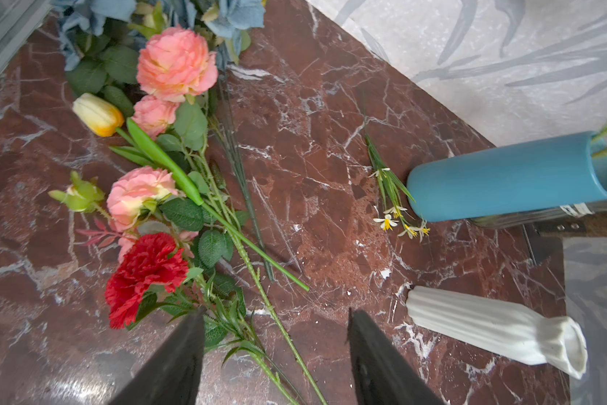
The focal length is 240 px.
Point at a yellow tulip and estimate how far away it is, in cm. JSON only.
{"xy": [98, 113], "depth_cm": 25.1}
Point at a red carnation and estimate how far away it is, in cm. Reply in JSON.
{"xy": [143, 271], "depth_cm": 19.1}
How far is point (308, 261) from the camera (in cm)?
35.2
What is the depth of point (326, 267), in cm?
36.1
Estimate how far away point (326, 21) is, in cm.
44.8
